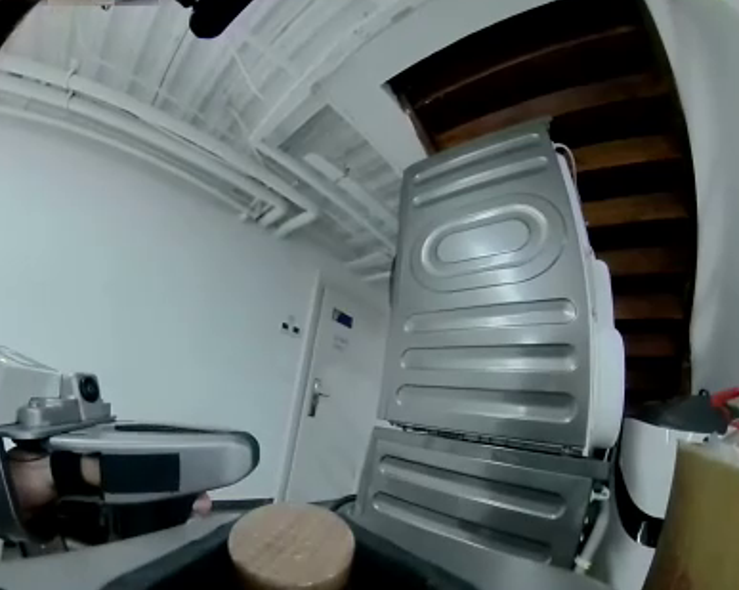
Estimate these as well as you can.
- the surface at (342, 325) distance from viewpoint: 266.9 cm
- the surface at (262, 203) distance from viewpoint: 204.3 cm
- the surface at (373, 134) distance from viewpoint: 159.6 cm
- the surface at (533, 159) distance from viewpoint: 71.0 cm
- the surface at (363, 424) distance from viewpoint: 264.1 cm
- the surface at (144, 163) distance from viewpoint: 156.4 cm
